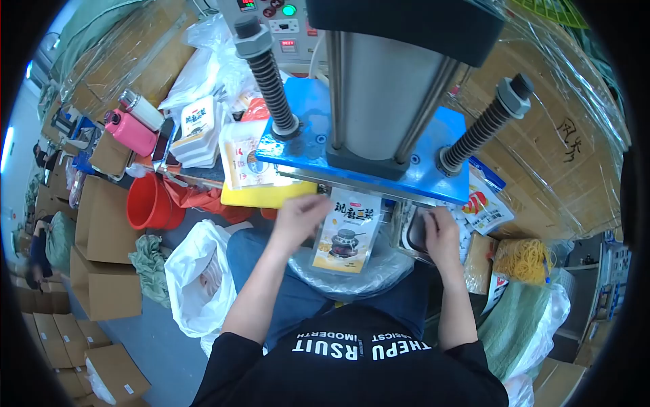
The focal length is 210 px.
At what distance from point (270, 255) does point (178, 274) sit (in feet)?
2.021

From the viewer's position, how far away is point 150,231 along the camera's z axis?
1.236m

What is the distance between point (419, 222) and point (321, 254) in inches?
8.39

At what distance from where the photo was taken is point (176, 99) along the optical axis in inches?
19.04

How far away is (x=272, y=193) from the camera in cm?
40.7

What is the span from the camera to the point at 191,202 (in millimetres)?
702

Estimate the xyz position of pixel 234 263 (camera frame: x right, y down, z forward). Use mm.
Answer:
(-219, 162, 485)

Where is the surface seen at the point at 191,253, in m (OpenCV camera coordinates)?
(-0.493, 0.203, 0.669)

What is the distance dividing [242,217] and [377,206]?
927mm

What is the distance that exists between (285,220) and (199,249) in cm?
56.2

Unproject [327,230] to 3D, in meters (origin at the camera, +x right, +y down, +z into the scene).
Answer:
(0.013, 0.051, 0.348)

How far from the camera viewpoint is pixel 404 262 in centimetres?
46.3

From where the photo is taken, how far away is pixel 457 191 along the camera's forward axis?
184mm

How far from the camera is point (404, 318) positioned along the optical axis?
0.418 metres

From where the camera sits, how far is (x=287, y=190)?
1.331 feet

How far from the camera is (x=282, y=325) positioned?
16.43 inches
